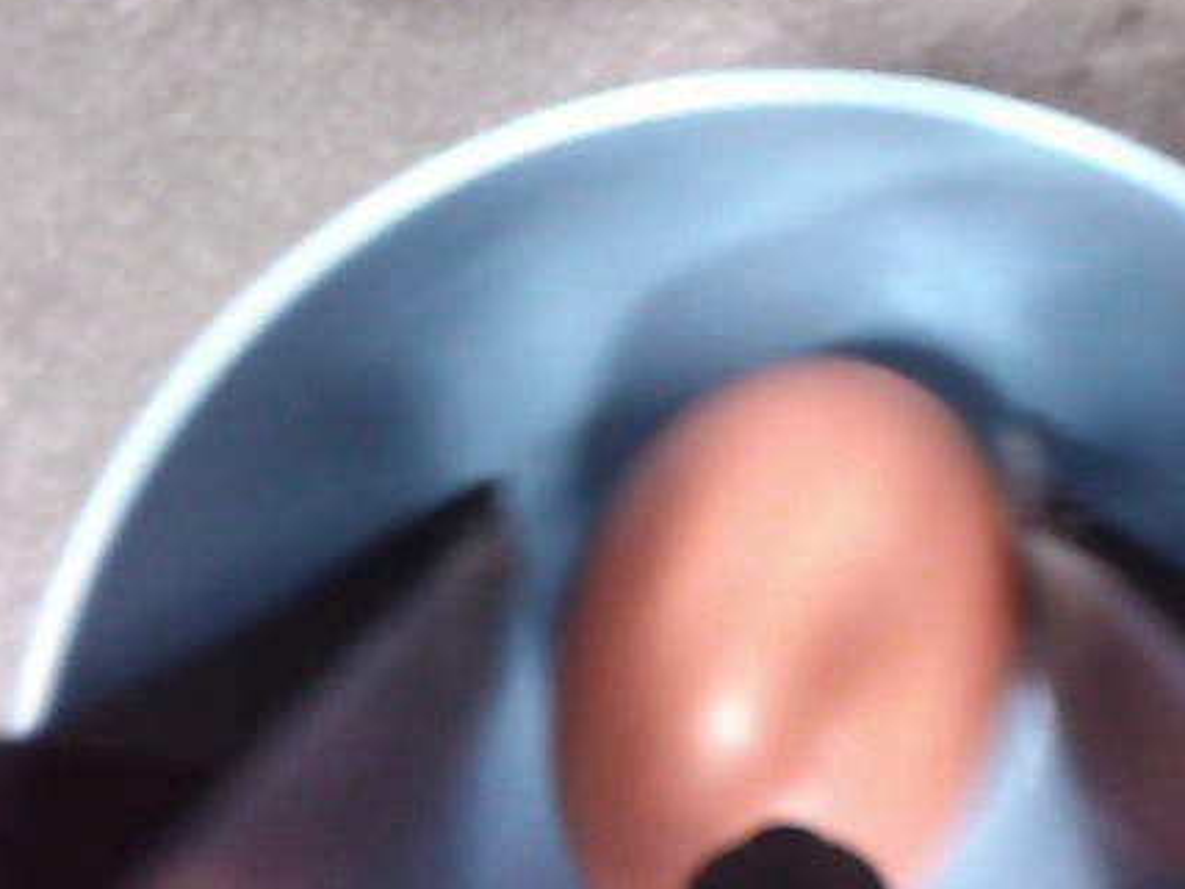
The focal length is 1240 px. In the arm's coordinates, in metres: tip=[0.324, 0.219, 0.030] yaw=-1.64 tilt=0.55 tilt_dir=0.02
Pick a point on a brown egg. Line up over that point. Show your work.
Brown egg: at (790, 632)
Going straight down, the gripper lands at: (765, 505)
Gap right in the picture: about 0.003 m
Gap up in the picture: about -0.012 m
Picture right, in the arm's axes = (cos(yaw), sin(yaw)) = (cos(-1.64), sin(-1.64)) = (-0.069, -0.998)
Picture up, in the arm's axes = (-sin(yaw), cos(yaw)) = (0.998, -0.069)
Move = gap right * picture right + gap up * picture up = 0.003 * (-0.069, -0.998) + (-0.012) * (0.998, -0.069) = (-0.012, -0.002) m
New position = tip + move = (0.324, 0.219) + (-0.012, -0.002) = (0.312, 0.217) m
Distance to move = sqrt((-0.012)^2 + (-0.002)^2) = 0.012 m
Lined up before moving (within 0.02 m)? 0.012 < 0.02, so yes
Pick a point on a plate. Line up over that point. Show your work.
Plate: at (773, 198)
Going straight down, the gripper lands at: (765, 505)
Gap right in the picture: about 0.002 m
Gap up in the picture: about 0.028 m
Picture right, in the arm's axes = (cos(yaw), sin(yaw)) = (cos(-1.64), sin(-1.64)) = (-0.069, -0.998)
Picture up, in the arm's axes = (-sin(yaw), cos(yaw)) = (0.998, -0.069)
Move = gap right * picture right + gap up * picture up = 0.002 * (-0.069, -0.998) + 0.028 * (0.998, -0.069) = (0.028, -0.004) m
New position = tip + move = (0.324, 0.219) + (0.028, -0.004) = (0.352, 0.215) m
Distance to move = sqrt(0.028^2 + (-0.004)^2) = 0.028 m
Lined up before moving (within 0.02 m)? 0.028 >= 0.02, so no
